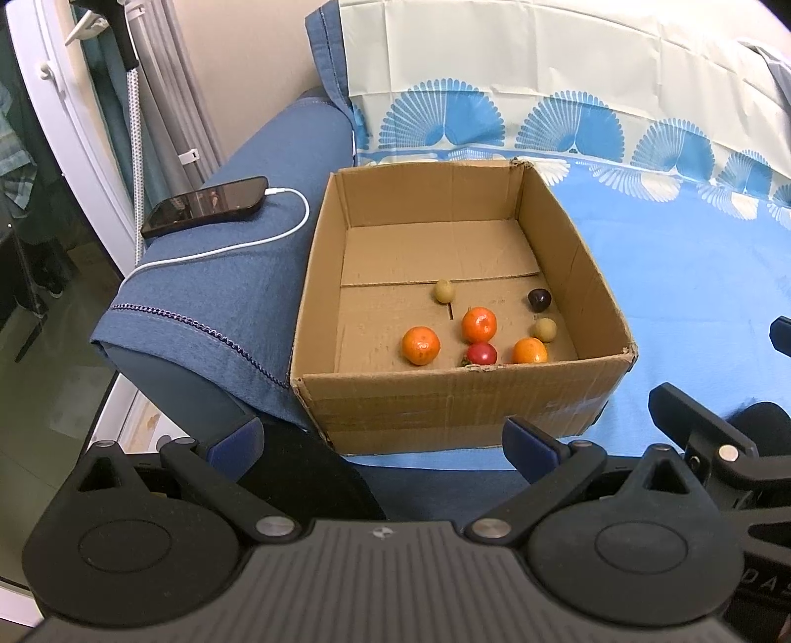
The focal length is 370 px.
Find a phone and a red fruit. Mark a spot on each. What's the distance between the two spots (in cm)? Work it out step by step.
Phone: pixel (229, 202), depth ~ 37.8 cm
Red fruit: pixel (482, 353), depth ~ 36.1 cm
Difference across the image ~ 32.6 cm
Depth difference = 37.8 - 36.1 = 1.7 cm
Straight-line distance = sqrt(difference across the image**2 + depth difference**2) = sqrt(32.6**2 + 1.7**2) = 32.6 cm
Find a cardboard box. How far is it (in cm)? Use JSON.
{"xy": [484, 226], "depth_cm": 52.9}
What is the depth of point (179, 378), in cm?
28.7
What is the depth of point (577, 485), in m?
0.071
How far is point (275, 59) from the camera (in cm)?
76.3
